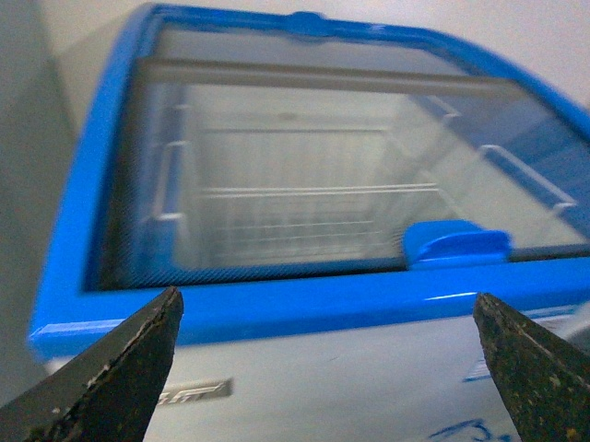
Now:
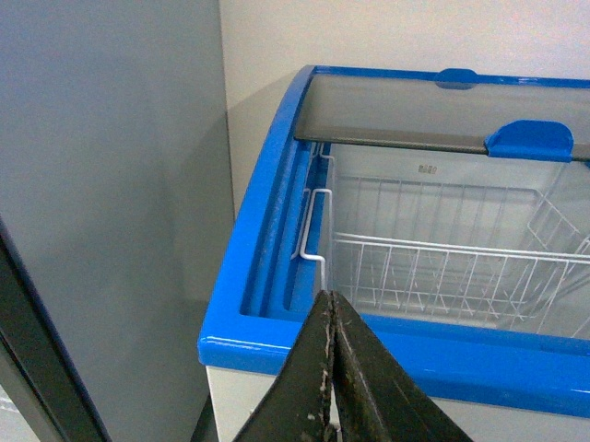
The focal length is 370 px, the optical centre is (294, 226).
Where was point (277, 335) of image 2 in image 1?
[135, 307]
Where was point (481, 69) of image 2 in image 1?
[328, 13]
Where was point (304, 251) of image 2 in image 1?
[162, 212]
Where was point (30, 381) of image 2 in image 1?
out of view
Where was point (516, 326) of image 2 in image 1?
[379, 252]
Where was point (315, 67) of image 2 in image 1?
[155, 5]
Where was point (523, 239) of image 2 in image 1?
[378, 176]
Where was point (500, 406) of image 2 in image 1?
[366, 327]
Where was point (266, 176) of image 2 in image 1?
[102, 128]
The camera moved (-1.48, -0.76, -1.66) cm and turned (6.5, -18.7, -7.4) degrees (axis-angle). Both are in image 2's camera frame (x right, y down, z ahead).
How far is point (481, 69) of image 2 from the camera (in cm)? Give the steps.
Same point in image 1: (328, 13)
Lens distortion: small
Without the rotation = (328, 13) rotated by (-6.5, 18.7, 7.4) degrees = (479, 62)
Disparity in y = 62 - 69 = -7 px, too small to triangulate
Depth by eye ≈ 66.1 cm
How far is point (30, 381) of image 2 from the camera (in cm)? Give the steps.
Same point in image 1: out of view, so can't triangulate
Depth by eye ≈ 36.2 cm
